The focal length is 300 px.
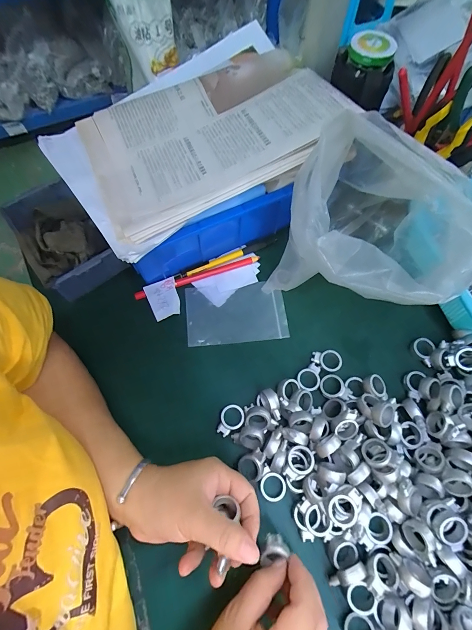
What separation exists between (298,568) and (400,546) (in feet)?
0.34

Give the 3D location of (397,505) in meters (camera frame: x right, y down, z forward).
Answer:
(0.152, 0.179, 0.282)

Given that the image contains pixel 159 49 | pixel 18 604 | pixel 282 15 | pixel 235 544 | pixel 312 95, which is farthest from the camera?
pixel 159 49

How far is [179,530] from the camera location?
0.22 meters

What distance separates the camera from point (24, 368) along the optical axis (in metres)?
0.24

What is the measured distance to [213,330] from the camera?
1.220 ft

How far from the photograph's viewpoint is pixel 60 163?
398 millimetres

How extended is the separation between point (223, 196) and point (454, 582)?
1.363 ft

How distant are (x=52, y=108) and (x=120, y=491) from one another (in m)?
2.63

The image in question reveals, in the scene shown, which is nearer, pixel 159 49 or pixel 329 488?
pixel 329 488

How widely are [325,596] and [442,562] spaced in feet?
0.35

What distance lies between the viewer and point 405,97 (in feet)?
1.01

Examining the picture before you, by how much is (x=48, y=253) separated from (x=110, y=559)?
0.32 metres

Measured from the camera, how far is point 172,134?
0.35 meters

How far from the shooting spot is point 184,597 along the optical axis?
0.899ft

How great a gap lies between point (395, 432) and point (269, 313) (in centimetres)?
18.7

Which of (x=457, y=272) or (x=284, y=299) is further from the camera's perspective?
(x=284, y=299)

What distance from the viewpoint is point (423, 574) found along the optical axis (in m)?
0.26

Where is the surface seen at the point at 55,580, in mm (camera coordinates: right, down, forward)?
(-114, 168, 189)

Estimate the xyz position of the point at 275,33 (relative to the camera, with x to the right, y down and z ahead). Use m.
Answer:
(0.183, -1.306, 1.394)

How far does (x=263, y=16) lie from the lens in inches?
51.99

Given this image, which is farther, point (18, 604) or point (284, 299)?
point (284, 299)

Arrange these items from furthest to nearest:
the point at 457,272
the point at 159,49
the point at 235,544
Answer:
the point at 159,49, the point at 457,272, the point at 235,544
